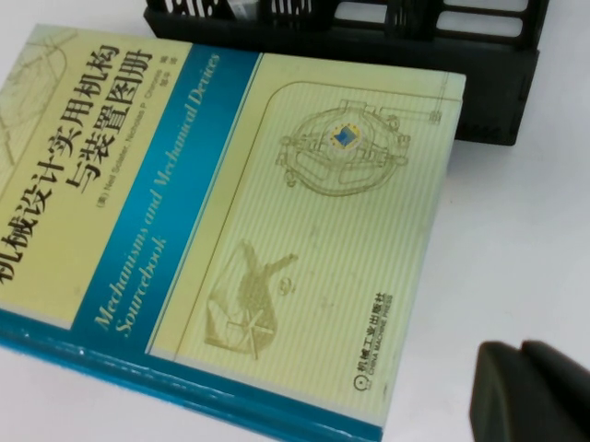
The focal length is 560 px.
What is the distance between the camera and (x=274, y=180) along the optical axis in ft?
0.918

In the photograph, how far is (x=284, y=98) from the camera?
0.296 m

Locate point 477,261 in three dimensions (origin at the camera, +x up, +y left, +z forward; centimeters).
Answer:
(-1.7, -11.6, 35.4)

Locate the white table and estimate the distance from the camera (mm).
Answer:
[515,239], 354 mm

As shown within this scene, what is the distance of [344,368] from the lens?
0.240m

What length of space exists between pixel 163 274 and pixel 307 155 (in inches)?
3.64

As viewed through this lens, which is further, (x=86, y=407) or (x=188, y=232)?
(x=86, y=407)

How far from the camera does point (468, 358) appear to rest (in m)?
0.335

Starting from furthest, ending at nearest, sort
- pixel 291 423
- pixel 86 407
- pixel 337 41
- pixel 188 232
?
pixel 86 407, pixel 337 41, pixel 188 232, pixel 291 423

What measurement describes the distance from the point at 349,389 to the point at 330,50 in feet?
0.659

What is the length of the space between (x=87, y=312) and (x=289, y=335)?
0.101m

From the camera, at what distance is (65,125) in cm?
31.7

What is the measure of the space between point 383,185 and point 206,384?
0.403 ft

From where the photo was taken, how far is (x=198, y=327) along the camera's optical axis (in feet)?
0.850

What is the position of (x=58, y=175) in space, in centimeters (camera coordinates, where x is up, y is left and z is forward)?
(3.2, 12.7, 30.6)

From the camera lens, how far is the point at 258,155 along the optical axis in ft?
0.940

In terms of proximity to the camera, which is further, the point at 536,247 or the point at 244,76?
the point at 536,247

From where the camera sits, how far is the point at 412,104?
27.9cm
